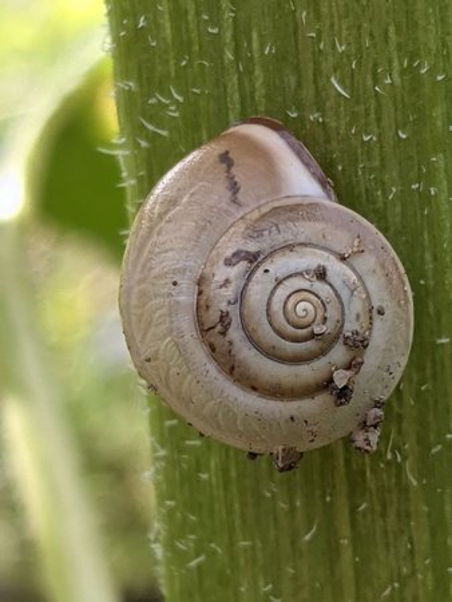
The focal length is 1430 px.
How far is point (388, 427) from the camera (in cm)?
6.5
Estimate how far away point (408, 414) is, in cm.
6.5
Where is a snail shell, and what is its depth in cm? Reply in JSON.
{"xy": [262, 297], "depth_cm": 6.2}
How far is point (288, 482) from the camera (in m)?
0.067
